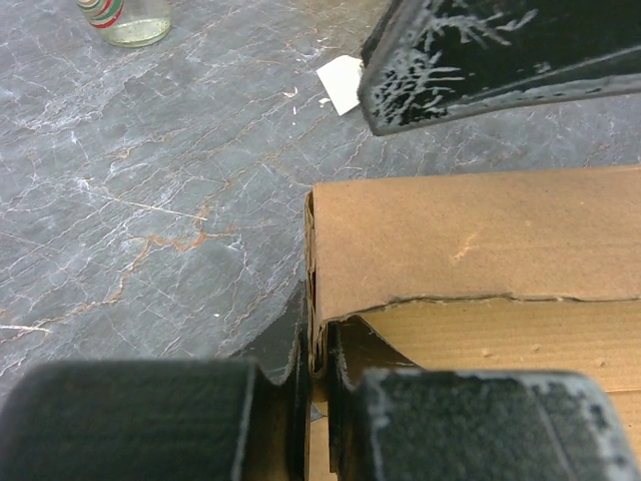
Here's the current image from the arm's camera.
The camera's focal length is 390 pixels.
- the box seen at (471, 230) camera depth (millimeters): 104
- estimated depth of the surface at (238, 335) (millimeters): 182
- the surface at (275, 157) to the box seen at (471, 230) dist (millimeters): 163
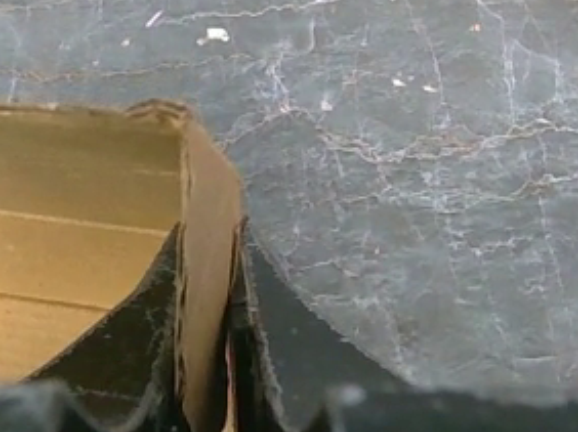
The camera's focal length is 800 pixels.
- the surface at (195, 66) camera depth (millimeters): 272
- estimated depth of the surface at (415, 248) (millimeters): 258
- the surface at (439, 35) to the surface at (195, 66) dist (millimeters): 85
